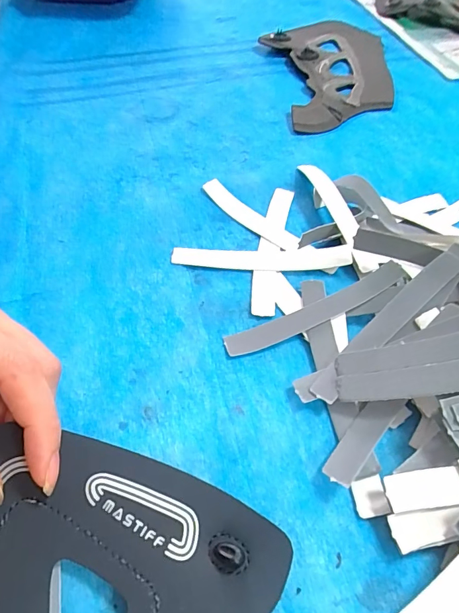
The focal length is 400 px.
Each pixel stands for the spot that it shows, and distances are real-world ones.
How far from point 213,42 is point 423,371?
0.338 meters

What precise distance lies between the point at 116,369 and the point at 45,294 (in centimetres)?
6.0

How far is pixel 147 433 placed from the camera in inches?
7.13

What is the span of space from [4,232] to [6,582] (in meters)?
0.185

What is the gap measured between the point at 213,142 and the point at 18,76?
181 mm

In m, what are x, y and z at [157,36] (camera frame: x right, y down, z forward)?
(-0.065, -0.244, 0.364)

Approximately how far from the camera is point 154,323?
0.216 meters

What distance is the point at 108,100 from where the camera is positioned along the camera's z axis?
1.072ft

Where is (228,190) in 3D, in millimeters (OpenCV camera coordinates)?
(-1, -76, 264)

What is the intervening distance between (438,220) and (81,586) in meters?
0.265

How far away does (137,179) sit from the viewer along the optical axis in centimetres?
27.5

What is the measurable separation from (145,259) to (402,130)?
0.219m

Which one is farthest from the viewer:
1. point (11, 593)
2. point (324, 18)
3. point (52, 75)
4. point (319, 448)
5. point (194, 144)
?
point (324, 18)

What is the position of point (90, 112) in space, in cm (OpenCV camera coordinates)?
(-11.0, -15.3, 31.7)

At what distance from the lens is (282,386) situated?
19.3 centimetres

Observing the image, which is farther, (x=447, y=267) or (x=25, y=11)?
(x=25, y=11)

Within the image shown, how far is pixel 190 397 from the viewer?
0.631 ft

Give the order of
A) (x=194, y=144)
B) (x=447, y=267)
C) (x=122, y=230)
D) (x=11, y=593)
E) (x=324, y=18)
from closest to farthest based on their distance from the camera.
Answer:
(x=11, y=593)
(x=447, y=267)
(x=122, y=230)
(x=194, y=144)
(x=324, y=18)

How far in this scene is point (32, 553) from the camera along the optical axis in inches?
5.76

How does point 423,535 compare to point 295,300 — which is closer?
point 423,535

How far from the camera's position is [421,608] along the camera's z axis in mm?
136

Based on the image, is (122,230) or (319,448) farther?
(122,230)

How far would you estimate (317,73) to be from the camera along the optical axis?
33.2 cm
